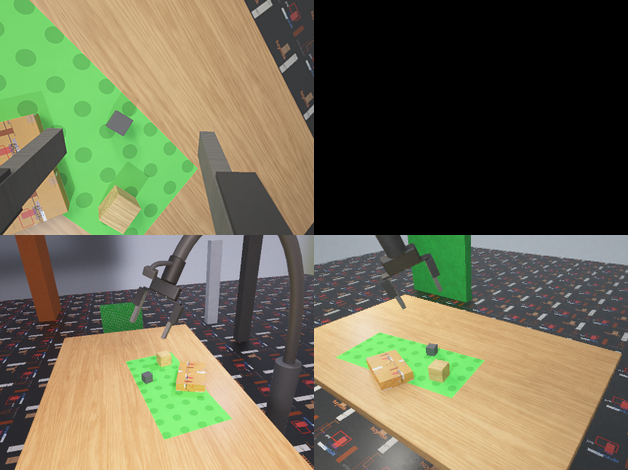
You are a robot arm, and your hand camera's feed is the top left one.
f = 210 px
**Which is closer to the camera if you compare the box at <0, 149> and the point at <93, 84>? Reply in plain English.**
The box at <0, 149> is the nearer one.

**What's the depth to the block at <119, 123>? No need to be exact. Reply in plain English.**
That's 339 mm.

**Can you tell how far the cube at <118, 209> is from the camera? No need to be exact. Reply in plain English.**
That's 329 mm.

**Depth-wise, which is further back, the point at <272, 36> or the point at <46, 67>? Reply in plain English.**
I'd go with the point at <272, 36>.

